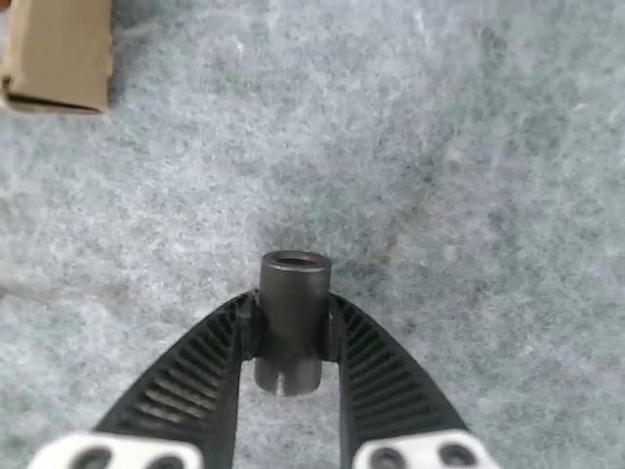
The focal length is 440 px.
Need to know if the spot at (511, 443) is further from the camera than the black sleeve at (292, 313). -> yes
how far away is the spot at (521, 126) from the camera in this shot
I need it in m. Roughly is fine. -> ~0.12 m
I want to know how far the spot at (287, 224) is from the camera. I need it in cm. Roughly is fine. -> ~13 cm
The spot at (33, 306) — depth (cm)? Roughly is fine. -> ~14 cm
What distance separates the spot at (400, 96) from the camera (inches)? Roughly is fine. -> ~5 in
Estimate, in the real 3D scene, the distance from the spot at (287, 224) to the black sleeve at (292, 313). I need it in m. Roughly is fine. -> ~0.03 m
